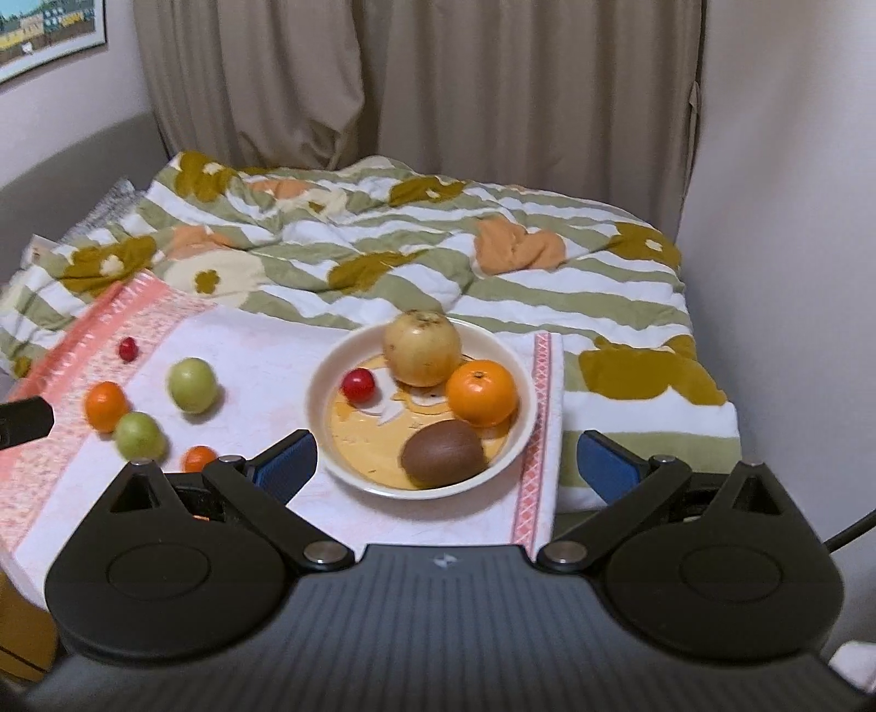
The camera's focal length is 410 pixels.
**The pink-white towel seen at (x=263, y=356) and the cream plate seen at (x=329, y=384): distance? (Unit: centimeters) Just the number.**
10.7

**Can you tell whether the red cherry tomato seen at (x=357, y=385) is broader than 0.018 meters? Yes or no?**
Yes

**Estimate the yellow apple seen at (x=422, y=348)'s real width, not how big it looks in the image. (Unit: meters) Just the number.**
0.070

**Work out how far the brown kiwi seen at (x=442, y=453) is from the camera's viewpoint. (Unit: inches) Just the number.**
11.3

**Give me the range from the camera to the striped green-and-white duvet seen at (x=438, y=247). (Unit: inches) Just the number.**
34.1

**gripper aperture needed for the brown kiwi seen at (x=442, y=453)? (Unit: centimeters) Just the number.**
6.2

